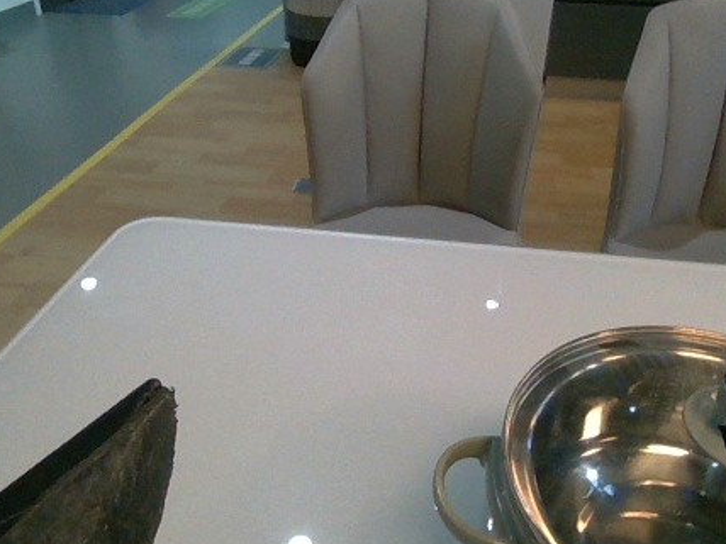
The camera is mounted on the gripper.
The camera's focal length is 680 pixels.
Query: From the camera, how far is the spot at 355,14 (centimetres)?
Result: 134.5 centimetres
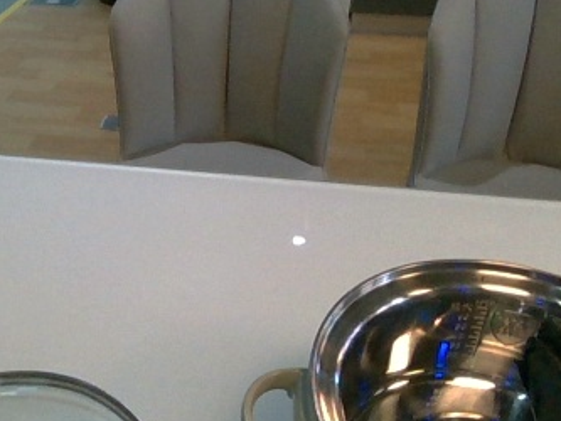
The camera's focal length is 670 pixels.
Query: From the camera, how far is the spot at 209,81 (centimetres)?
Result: 149.0 centimetres
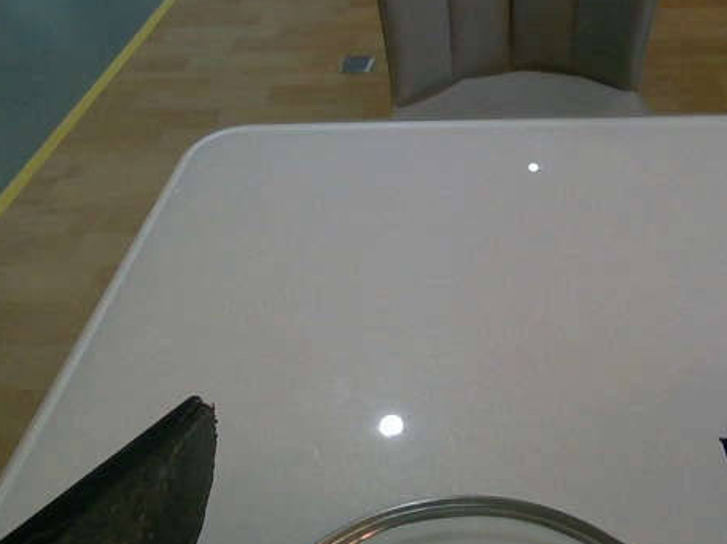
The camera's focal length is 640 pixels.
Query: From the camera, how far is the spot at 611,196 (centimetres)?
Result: 47.5 centimetres
